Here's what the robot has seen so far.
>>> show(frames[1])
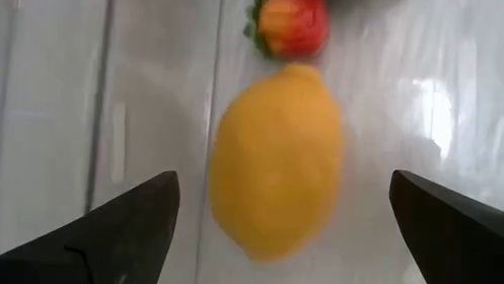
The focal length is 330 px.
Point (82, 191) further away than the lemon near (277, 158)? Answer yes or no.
yes
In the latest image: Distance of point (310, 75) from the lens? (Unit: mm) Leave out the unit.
123
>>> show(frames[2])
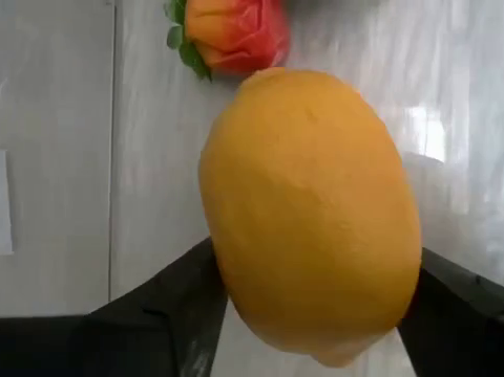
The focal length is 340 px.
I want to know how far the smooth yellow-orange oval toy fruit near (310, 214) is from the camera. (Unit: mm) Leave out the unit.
69
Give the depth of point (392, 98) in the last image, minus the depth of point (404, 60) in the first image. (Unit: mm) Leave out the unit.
-33
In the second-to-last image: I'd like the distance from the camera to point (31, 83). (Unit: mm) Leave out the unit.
209
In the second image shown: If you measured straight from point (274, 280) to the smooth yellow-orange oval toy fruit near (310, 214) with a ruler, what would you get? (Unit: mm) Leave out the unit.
17
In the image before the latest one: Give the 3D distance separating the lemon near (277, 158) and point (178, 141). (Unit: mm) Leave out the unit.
83
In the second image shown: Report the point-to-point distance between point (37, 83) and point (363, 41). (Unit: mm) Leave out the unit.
133
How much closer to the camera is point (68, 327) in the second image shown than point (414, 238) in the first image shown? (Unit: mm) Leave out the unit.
56
